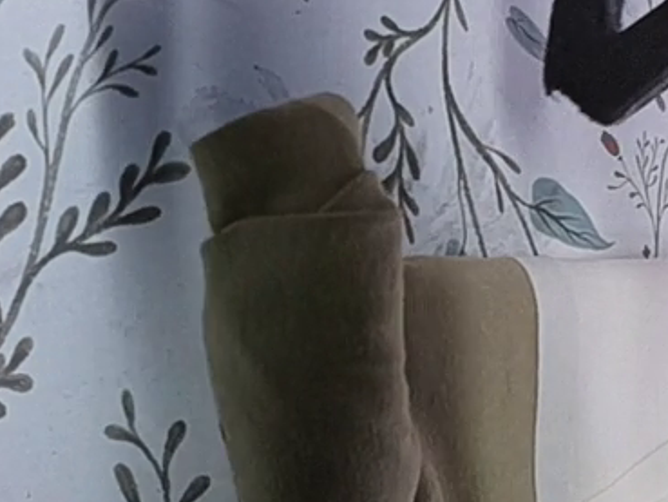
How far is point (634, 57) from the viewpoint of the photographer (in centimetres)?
8.4

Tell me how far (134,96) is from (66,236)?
0.086 feet

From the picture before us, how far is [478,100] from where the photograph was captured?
13.3cm

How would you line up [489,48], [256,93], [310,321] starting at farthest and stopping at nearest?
[489,48] → [256,93] → [310,321]

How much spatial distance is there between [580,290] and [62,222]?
11.4cm

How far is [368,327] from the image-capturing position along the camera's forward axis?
0.078 meters

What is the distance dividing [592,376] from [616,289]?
0.92 inches

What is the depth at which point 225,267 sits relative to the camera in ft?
0.264

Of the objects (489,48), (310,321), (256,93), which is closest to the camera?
(310,321)

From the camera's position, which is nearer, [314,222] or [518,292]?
[314,222]

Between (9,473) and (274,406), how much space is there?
4.6cm

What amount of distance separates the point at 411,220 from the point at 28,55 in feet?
0.255

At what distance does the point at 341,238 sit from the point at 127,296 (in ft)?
0.129

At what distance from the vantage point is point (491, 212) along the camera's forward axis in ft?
0.431

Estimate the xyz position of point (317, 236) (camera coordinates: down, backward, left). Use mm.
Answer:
(-2, -77, 2)

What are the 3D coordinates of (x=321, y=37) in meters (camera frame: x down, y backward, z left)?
(-0.042, -0.116, 0.002)

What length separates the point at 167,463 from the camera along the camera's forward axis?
96 mm

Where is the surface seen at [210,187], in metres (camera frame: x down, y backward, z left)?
(-0.009, -0.083, 0.017)

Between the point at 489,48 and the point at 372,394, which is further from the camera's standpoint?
the point at 489,48

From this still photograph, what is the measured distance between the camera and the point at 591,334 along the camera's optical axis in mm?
142

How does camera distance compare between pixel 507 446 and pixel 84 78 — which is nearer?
pixel 84 78

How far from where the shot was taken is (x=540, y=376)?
131 mm

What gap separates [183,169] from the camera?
101 millimetres
